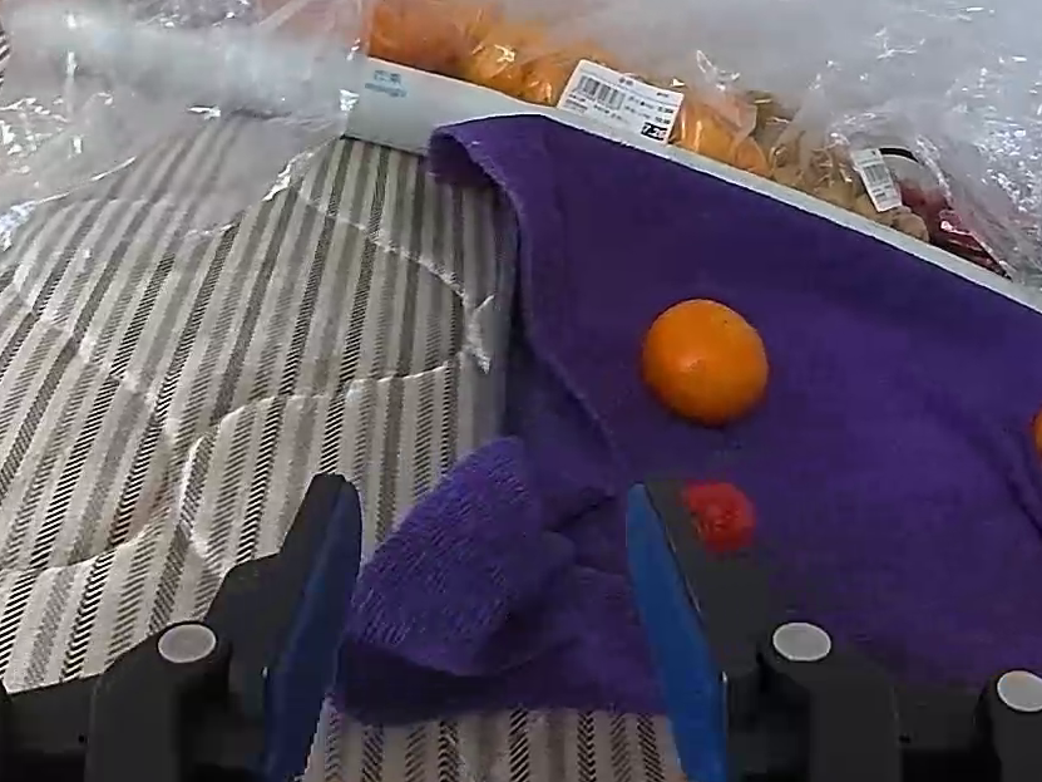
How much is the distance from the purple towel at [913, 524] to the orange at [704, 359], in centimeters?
10.1cm.
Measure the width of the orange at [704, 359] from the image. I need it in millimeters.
41mm.
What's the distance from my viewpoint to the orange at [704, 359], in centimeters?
22.4cm.
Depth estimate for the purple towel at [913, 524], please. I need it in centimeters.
22.9cm.
